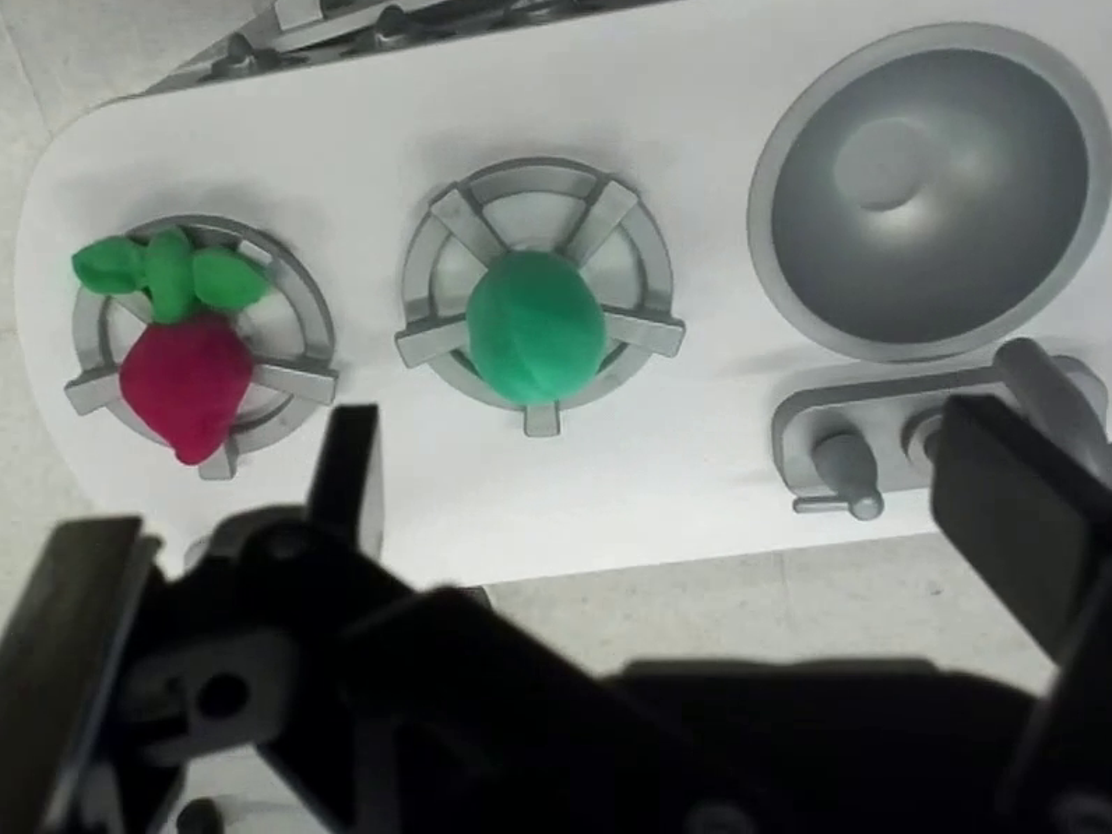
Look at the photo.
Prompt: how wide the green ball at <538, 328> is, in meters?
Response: Probably around 0.06m.

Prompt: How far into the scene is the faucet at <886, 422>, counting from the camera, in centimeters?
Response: Looks like 51cm.

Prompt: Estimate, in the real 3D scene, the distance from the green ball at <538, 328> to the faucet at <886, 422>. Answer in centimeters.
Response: 19cm or so.

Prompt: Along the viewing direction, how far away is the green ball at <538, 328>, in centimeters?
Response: Looks like 44cm.

